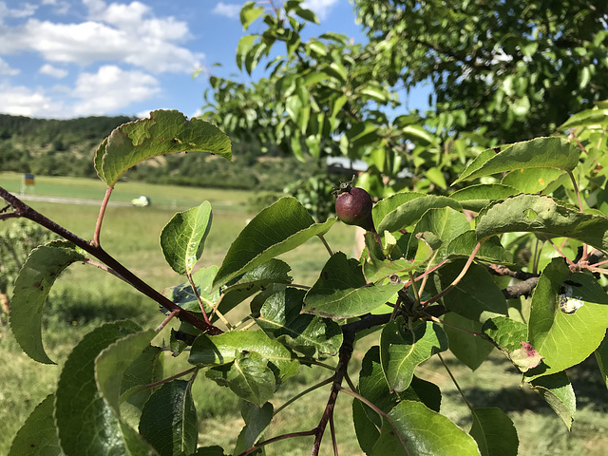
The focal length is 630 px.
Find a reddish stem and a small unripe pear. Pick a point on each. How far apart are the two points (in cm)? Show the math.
Reddish stem: pixel (102, 216), depth ~ 27.2 cm
Small unripe pear: pixel (354, 207), depth ~ 28.5 cm
Gap across the image ~ 11.0 cm
Depth gap = 28.5 - 27.2 = 1.3 cm
Straight-line distance = sqrt(gap across the image**2 + depth gap**2) = sqrt(11.0**2 + 1.3**2) = 11.1 cm
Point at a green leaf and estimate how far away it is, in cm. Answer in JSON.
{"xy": [157, 142], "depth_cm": 27.3}
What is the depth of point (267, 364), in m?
0.280
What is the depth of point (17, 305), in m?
0.275
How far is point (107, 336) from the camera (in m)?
0.242
